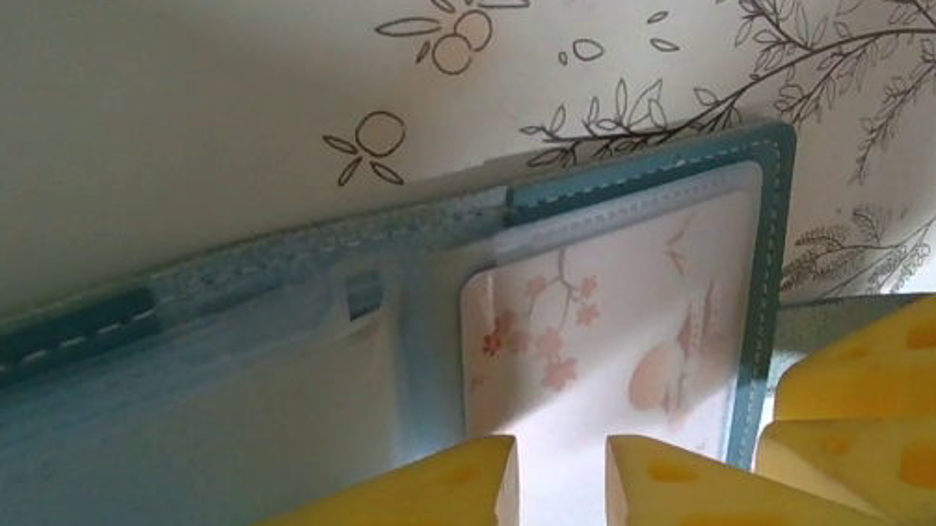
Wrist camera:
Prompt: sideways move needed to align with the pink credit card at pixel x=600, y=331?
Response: Right 6 mm.

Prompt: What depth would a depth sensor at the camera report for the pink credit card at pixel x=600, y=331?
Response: 109 mm.

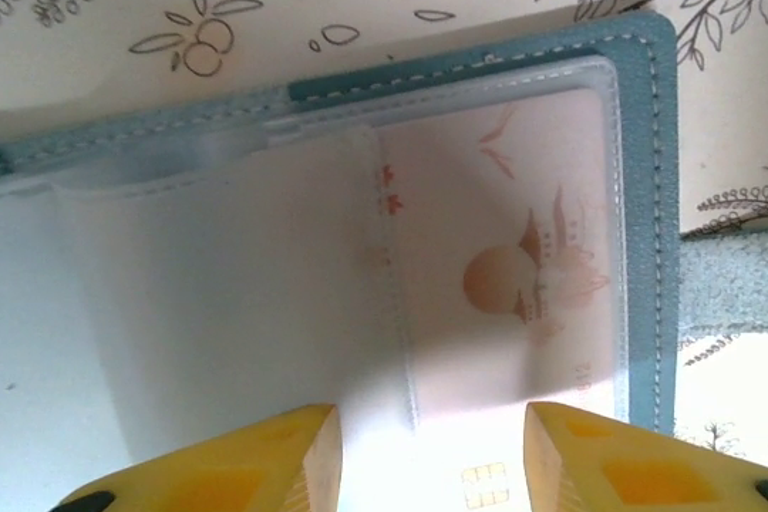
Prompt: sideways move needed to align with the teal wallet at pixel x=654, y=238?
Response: Right 39 mm.

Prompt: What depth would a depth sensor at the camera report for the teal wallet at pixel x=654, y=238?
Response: 96 mm.

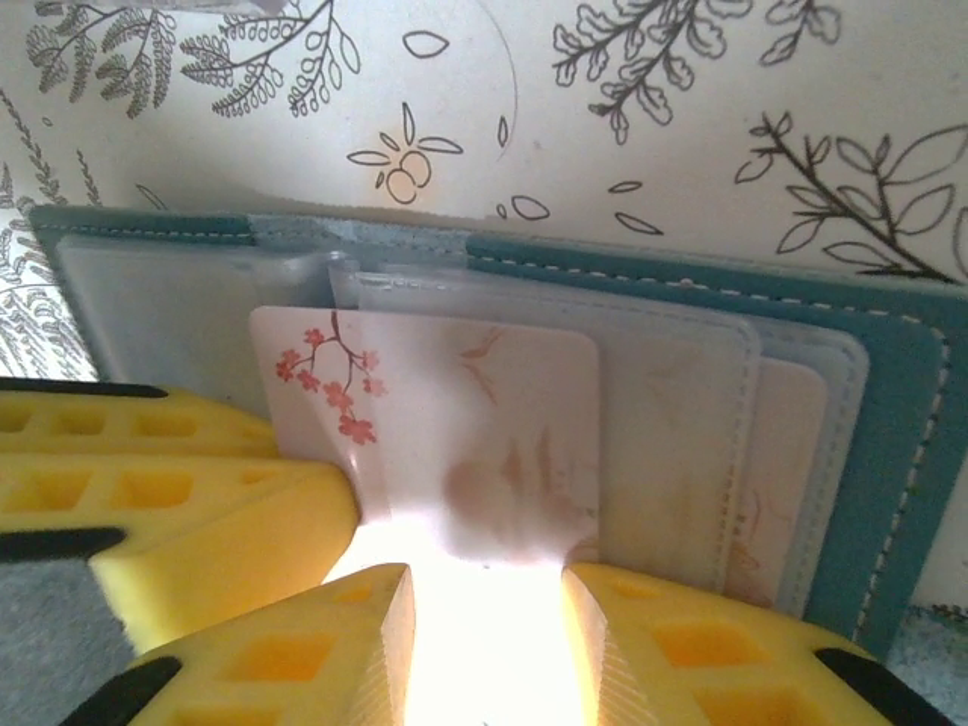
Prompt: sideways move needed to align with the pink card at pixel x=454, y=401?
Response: Left 6 mm.

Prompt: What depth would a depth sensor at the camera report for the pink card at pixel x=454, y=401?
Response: 86 mm.

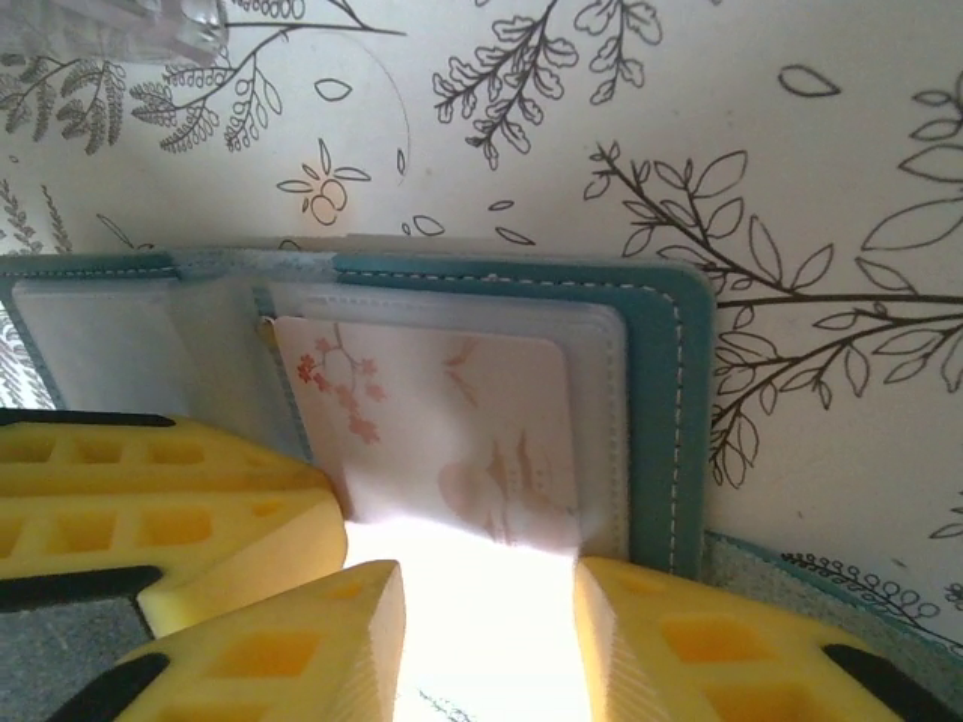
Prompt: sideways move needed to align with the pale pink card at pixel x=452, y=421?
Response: Left 6 mm.

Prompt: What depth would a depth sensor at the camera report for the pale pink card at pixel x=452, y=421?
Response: 91 mm.

